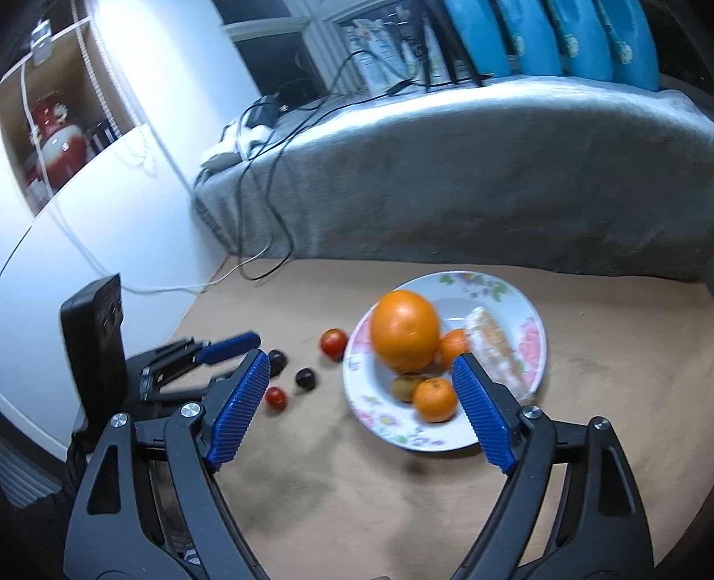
depth at the surface at (239,211) - 43.9cm
which nearer the surface at (341,166) vs the surface at (247,275) - the surface at (341,166)
the surface at (247,275) to the surface at (369,194) dist - 31.9cm
nearest pick (the surface at (369,194), the surface at (417,129)) - the surface at (417,129)
the surface at (177,279) distance to camera - 48.2cm
Distance (the surface at (341,166), the surface at (239,211)) - 24.5cm
the surface at (263,325) observed depth - 38.0cm
